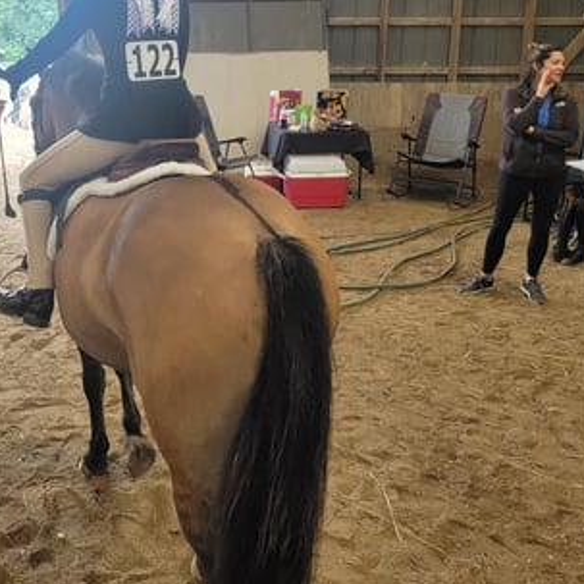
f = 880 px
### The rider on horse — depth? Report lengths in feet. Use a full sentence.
The range from the camera to the rider on horse is 9.0 ft.

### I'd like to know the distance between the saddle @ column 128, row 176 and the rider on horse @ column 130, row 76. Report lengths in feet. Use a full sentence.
distance from the saddle @ column 128, row 176 to the rider on horse @ column 130, row 76 is roughly 1.0 ft

